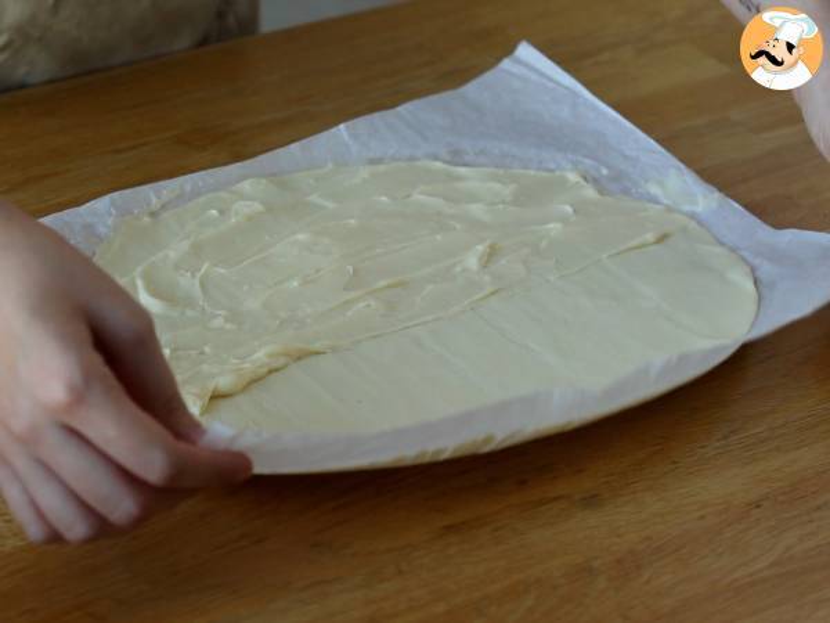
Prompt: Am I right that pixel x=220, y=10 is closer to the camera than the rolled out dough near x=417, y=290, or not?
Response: no

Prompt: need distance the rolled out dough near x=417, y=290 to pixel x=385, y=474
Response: 12.7 cm

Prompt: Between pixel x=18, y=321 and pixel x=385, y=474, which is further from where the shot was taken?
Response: pixel x=385, y=474

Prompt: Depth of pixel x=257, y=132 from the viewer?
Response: 104.5 cm

